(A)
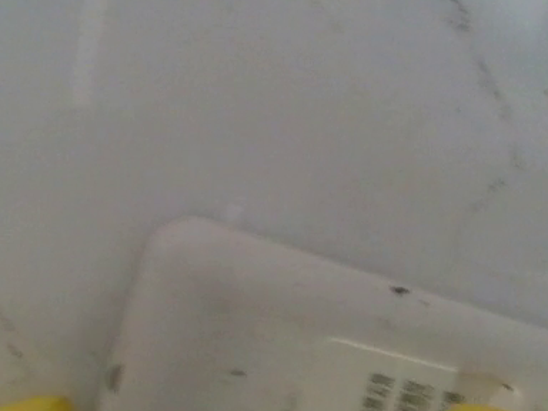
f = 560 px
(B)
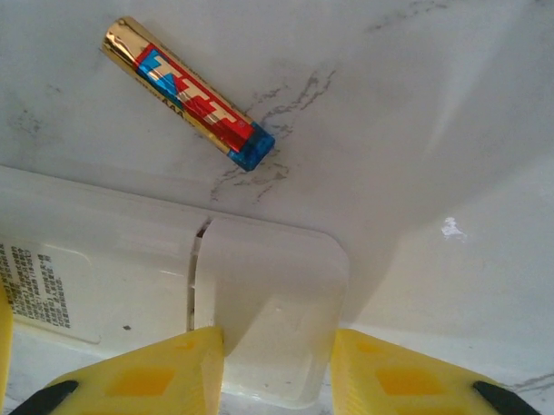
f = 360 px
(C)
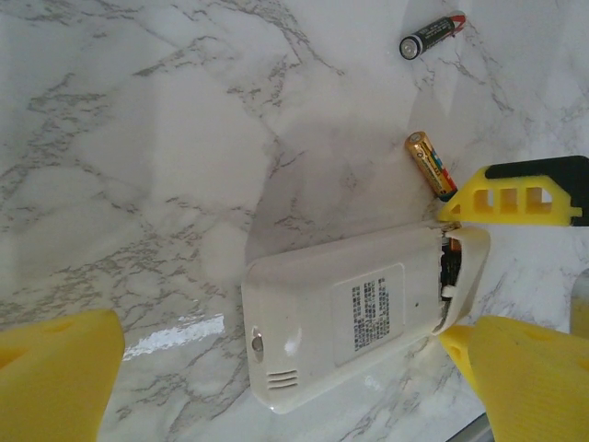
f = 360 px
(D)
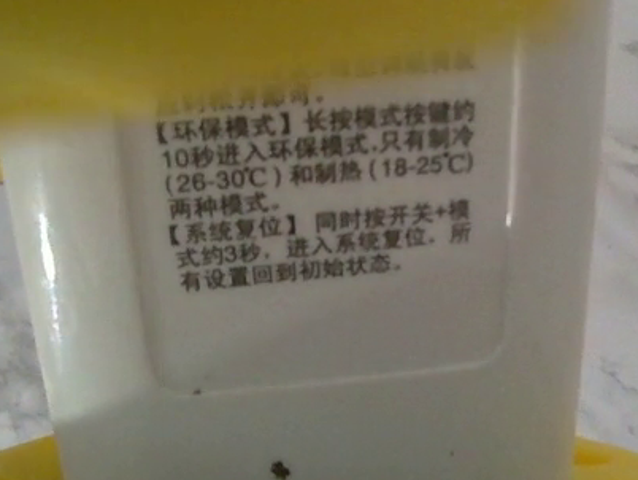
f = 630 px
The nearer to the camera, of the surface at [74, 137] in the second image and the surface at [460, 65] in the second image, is the surface at [460, 65] in the second image.
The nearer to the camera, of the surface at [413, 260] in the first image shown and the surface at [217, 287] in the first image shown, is the surface at [217, 287] in the first image shown.
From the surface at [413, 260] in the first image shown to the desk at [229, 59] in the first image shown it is fifty-one millimetres.
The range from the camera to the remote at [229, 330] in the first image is eighty millimetres.
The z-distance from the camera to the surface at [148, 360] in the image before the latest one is one hundred eleven millimetres.
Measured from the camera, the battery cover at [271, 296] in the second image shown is eighty-six millimetres away.
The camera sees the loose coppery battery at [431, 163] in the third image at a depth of one hundred seventy-one millimetres.
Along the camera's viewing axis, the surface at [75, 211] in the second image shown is ninety millimetres out.
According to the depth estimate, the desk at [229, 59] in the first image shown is ninety-five millimetres from the camera.
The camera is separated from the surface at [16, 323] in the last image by three hundred eighty-three millimetres.
